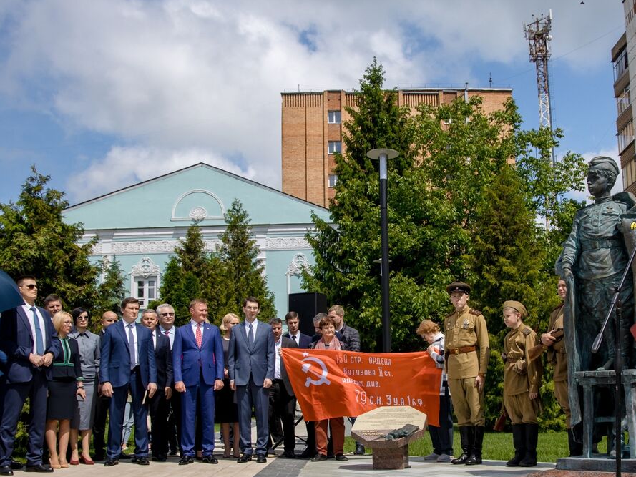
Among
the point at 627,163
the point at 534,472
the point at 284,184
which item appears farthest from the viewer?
the point at 284,184

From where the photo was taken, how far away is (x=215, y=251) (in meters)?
45.0

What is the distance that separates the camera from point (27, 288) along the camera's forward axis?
31.8 ft

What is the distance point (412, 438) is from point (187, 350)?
145 inches

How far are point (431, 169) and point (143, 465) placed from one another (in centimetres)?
2606

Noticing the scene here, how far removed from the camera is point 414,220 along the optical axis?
31113 mm

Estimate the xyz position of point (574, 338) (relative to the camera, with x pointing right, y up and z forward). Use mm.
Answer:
(2670, -1044, 7435)

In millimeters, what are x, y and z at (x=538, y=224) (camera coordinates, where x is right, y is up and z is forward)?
(11306, 720, 36982)

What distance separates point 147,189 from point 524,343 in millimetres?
42268

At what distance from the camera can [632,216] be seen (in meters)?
7.28

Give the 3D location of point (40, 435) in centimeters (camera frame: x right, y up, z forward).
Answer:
(-373, -265, 962)

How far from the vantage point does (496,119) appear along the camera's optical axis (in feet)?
123

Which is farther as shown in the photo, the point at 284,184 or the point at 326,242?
the point at 284,184

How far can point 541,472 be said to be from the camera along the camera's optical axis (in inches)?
284

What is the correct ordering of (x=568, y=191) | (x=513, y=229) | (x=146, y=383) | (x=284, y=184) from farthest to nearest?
(x=284, y=184)
(x=568, y=191)
(x=513, y=229)
(x=146, y=383)

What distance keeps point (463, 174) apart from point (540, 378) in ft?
82.3

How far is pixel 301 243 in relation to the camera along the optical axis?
156 feet

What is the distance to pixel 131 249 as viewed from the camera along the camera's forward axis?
4796 centimetres

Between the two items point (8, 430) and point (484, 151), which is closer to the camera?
point (8, 430)

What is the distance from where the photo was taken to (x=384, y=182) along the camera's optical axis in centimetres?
1583

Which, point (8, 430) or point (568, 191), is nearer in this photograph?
point (8, 430)

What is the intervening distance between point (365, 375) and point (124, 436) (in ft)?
15.8

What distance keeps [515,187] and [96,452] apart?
18.5 m
